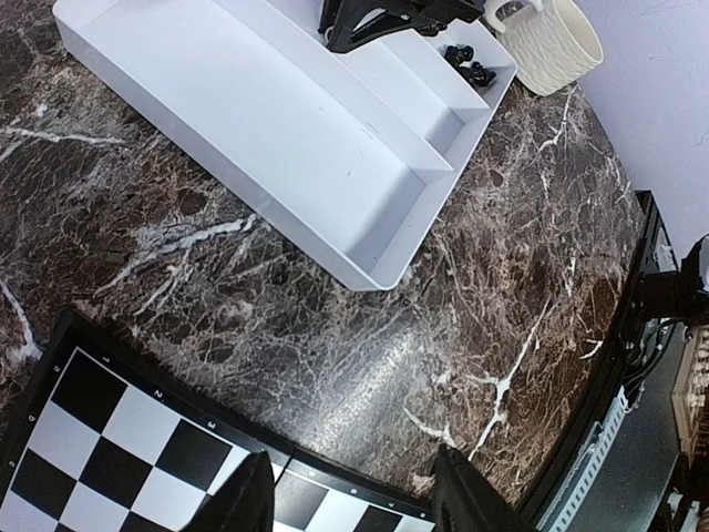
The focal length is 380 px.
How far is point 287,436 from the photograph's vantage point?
0.684ft

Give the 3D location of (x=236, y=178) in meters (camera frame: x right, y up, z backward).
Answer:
(-0.057, 0.046, -0.191)

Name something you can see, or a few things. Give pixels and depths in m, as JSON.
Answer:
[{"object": "board", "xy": [101, 444], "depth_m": 0.150}]

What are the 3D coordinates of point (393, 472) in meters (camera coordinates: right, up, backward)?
(0.034, -0.141, -0.235)

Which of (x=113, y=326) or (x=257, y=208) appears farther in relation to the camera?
(x=257, y=208)

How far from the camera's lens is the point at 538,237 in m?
0.326

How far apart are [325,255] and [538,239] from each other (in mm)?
225

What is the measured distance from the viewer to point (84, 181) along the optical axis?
0.175 metres

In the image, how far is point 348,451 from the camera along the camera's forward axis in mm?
223

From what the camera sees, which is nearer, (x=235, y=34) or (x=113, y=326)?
(x=113, y=326)

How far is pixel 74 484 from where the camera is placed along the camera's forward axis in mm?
139

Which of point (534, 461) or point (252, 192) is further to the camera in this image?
point (534, 461)

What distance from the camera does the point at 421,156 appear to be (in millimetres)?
251

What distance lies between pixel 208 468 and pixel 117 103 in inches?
8.40

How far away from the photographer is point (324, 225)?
0.232 metres

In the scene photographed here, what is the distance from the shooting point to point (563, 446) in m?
0.320

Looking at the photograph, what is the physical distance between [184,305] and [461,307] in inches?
7.55

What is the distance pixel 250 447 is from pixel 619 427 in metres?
0.464
